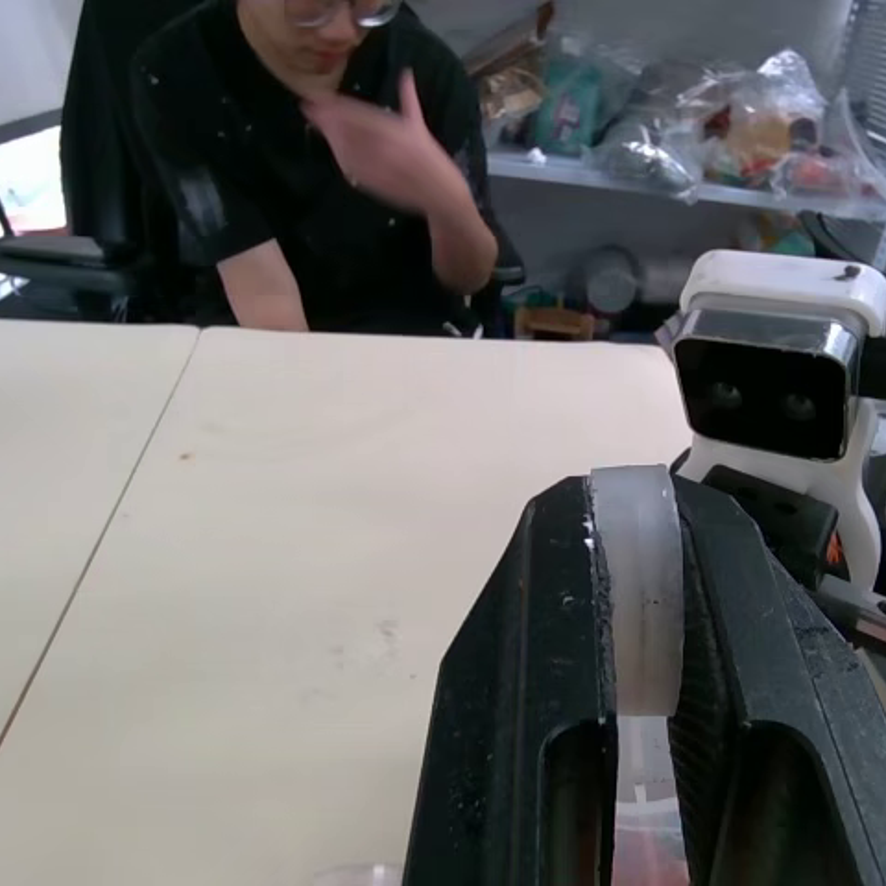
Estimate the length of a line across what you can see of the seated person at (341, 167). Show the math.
True size ≈ 37.7 cm
Edges: (155, 167), (486, 167)
Apparent size = 486 - 155 = 331 px
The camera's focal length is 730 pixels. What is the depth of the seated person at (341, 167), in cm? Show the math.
Distance from the camera = focal length · true size / apparent size = 730 · 37.7 / 331 = 83.1 cm
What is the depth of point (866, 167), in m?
1.426
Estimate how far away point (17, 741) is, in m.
0.263
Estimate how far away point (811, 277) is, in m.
0.164
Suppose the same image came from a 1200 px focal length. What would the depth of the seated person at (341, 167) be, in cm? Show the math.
Distance from the camera = focal length · true size / apparent size = 1200 · 37.7 / 331 = 136.7 cm
